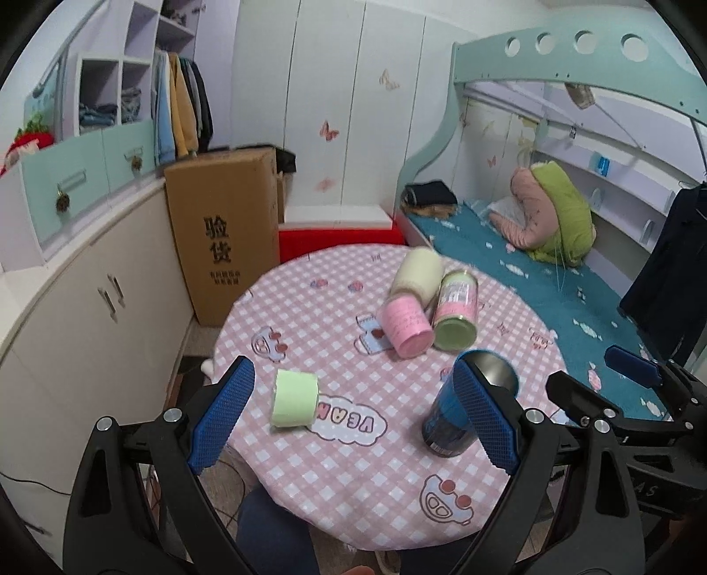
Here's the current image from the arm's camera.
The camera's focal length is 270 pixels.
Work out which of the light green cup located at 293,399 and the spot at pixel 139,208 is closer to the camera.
The light green cup located at 293,399
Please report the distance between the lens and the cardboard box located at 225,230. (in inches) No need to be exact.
40 in
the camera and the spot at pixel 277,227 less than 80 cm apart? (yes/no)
No
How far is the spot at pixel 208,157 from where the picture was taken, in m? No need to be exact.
0.98 m
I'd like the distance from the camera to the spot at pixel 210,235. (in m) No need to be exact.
1.00 m
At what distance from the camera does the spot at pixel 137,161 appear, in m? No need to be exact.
0.71 m
